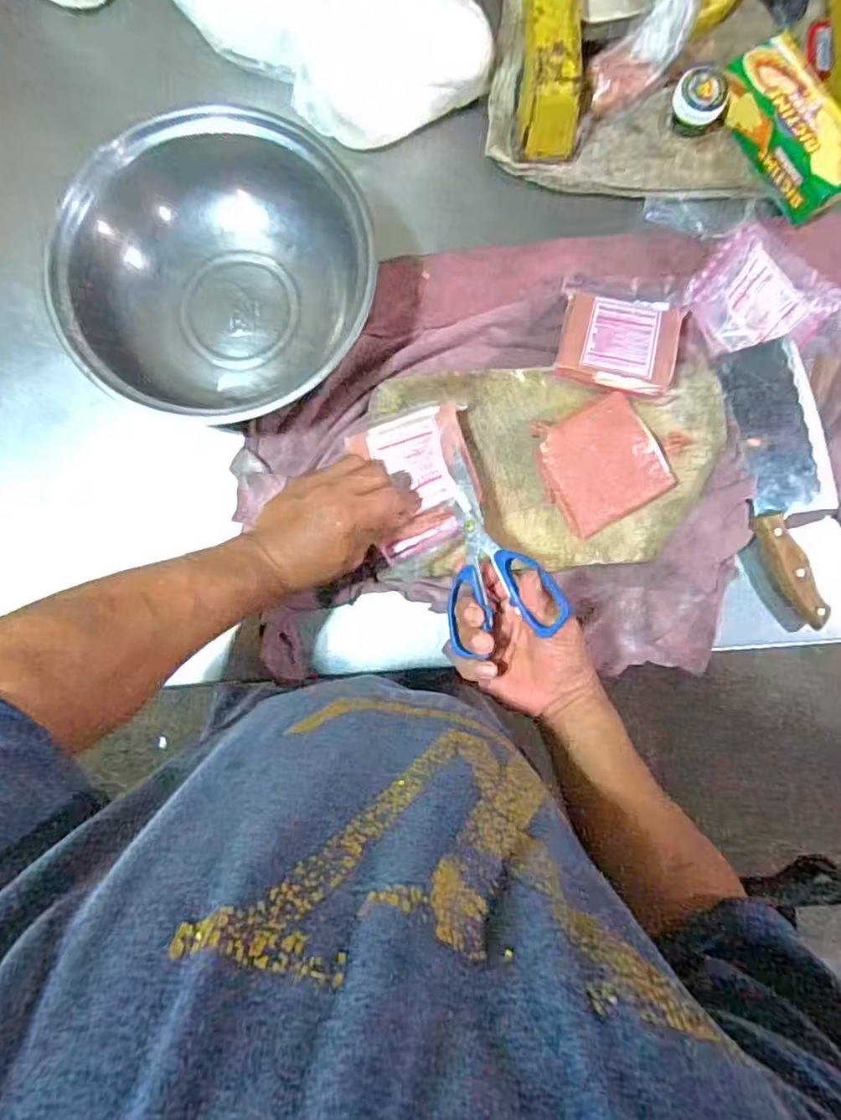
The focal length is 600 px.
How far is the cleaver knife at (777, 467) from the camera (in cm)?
59.1
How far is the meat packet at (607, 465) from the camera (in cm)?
54.4
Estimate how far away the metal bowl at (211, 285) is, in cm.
55.1
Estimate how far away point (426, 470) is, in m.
0.511
